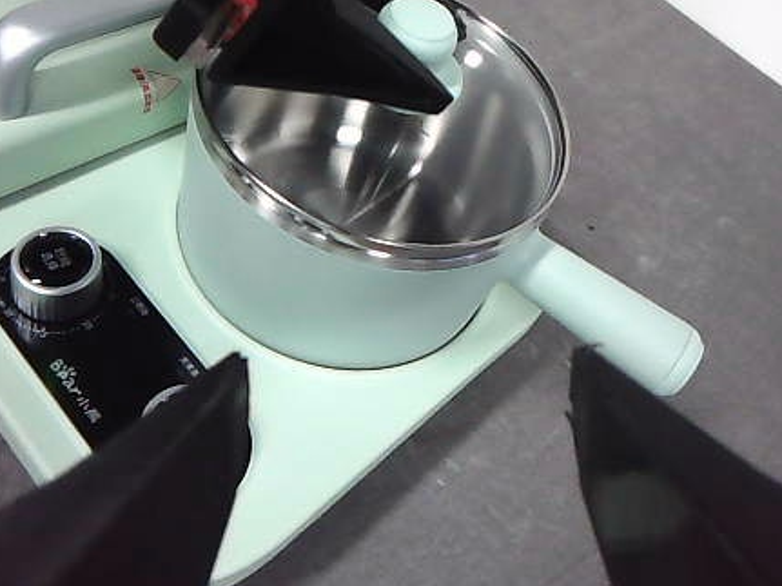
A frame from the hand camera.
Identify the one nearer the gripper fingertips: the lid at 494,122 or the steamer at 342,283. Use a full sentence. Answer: Looking at the lid at 494,122 and the steamer at 342,283, the one closer to the robot's fingers is the steamer.
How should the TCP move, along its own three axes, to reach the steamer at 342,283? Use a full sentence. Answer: The fingertips will meet the steamer at 342,283 after a gripper-frame move of 0.025 m to the left, 0.072 m down and 0.163 m forward.
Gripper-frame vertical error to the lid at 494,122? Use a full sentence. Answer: The TCP, moving up or down in the end effector's frame to center on the lid at 494,122, needs to go 0.036 m down.
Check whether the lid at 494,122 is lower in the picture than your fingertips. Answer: No.
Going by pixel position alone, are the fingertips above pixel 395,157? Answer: No.
